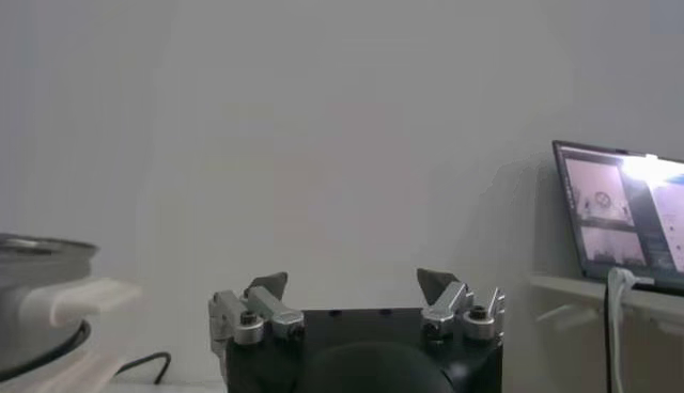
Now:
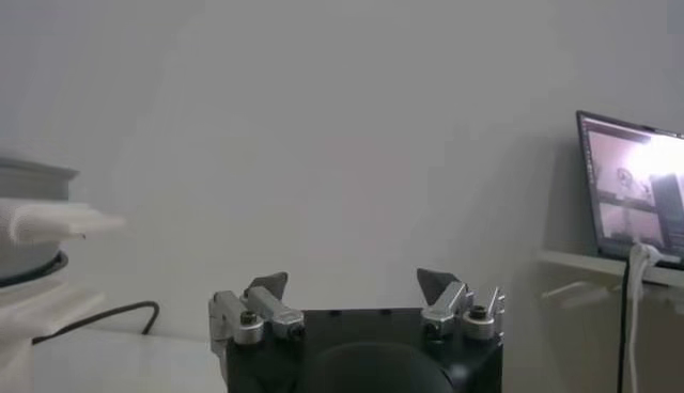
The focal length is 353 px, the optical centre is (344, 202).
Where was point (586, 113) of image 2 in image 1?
[561, 142]
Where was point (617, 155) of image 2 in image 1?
[594, 179]
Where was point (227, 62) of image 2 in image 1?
[223, 119]
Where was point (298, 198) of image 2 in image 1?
[297, 241]
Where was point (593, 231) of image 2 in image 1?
[577, 254]
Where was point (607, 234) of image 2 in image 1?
[590, 256]
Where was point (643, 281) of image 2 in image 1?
[622, 304]
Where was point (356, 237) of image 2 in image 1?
[354, 274]
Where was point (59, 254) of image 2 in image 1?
[82, 324]
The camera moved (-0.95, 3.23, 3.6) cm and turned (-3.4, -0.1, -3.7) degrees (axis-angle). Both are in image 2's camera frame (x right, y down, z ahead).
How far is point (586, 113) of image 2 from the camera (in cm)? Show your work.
Match in image 1: (561, 142)
Lens distortion: small
Corrected for the turn = (561, 142) rotated by (3.4, 0.1, 3.7) degrees = (568, 135)
Shift in y = 135 - 113 = 22 px
Pixels from centre = 135 - 202 = -67 px
Depth = (focal length · move down - pixels from centre · move ahead) / shift = (353 · 3.23 - (-67) · 3.6) / 22 = (1140.19 - (-241.2)) / 22 = 1381.39 / 22 = 62.8 cm
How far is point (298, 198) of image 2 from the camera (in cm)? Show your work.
Match in image 1: (297, 241)
Lens distortion: small
Corrected for the turn = (297, 241) rotated by (3.4, 0.1, 3.7) degrees = (296, 217)
Shift in y = 217 - 198 = 19 px
Pixels from centre = 217 - 202 = 15 px
Depth = (focal length · move down - pixels from centre · move ahead) / shift = (353 · 3.23 - 15 · 3.6) / 19 = (1140.19 - 54) / 19 = 1086.19 / 19 = 57.2 cm
